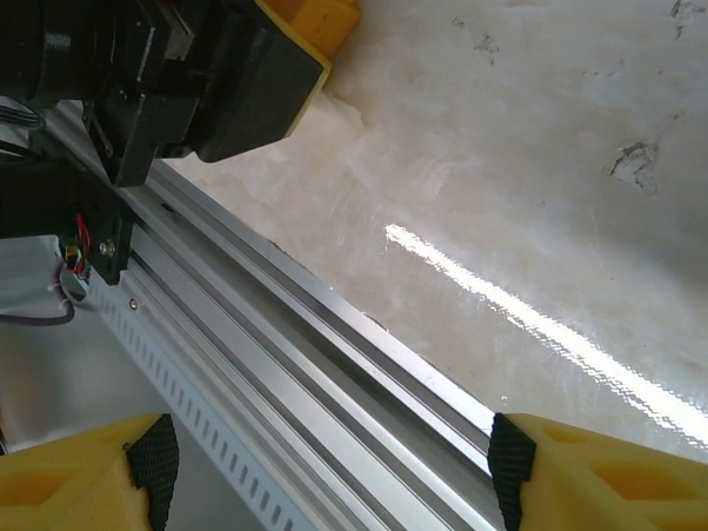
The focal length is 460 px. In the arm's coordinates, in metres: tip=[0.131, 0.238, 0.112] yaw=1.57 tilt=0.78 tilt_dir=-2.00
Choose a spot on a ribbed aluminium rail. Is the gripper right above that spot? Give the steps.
Ribbed aluminium rail: pixel (308, 363)
Where the gripper would land: (521, 325)
Gap right in the picture ≈ -0.112 m
Gap up in the picture ≈ -0.043 m
Picture right, in the arm's axes = (cos(yaw), sin(yaw)) = (cos(1.57), sin(1.57)) = (0.001, 1.000)
Picture up, in the arm's axes = (-sin(yaw), cos(yaw)) = (-1.000, 0.001)
Move = gap right * picture right + gap up * picture up = -0.112 * (0.001, 1.000) + (-0.043) * (-1.000, 0.001) = (0.043, -0.112) m
Target = tip + move = (0.131, 0.238) + (0.043, -0.112) = (0.174, 0.126) m
Length of the move = sqrt(0.043^2 + (-0.112)^2) = 0.120 m
Lined up (within 0.02 m)? 0.120 >= 0.02, so no
